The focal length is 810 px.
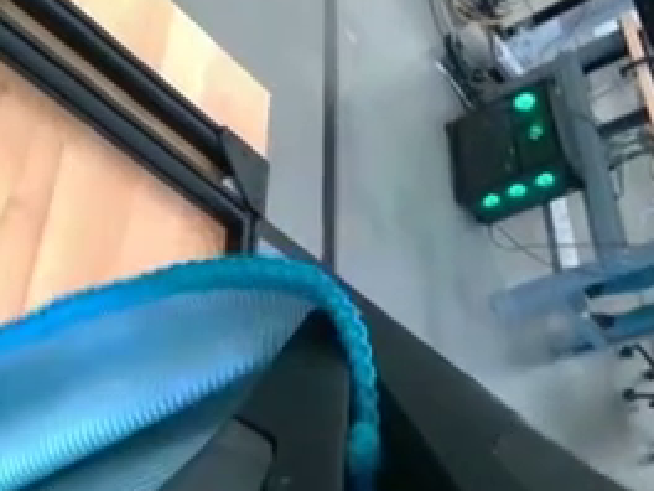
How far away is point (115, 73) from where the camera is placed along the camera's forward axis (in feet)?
1.93

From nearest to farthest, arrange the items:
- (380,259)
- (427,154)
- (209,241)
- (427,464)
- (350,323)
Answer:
(427,464)
(350,323)
(209,241)
(380,259)
(427,154)

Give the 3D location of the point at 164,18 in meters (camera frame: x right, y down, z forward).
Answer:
(-0.142, -0.197, 0.687)

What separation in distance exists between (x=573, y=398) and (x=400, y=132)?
152.4cm

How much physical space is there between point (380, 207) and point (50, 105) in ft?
7.67

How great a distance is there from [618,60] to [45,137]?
3.54m

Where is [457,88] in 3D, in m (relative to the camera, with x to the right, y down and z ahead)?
(0.615, -0.758, 3.933)

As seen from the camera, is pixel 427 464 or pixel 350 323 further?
pixel 350 323

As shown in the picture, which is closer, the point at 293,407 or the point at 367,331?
the point at 293,407

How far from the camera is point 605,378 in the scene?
13.943 feet

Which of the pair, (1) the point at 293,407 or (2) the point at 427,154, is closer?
(1) the point at 293,407

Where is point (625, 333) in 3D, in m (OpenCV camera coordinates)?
(1.255, 0.371, 3.561)

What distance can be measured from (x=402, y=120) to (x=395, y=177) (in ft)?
1.17

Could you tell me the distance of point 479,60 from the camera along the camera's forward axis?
413.0 centimetres

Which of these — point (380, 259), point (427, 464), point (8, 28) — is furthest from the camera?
point (380, 259)

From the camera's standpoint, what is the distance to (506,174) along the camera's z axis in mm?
3446

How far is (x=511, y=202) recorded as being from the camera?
3487 millimetres

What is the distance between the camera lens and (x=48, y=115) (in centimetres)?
53.7

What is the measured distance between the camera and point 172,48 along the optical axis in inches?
26.87

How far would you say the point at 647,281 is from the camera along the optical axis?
11.011ft

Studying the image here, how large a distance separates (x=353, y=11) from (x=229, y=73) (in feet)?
8.64

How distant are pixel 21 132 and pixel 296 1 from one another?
8.131 ft

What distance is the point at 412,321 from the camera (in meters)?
2.77
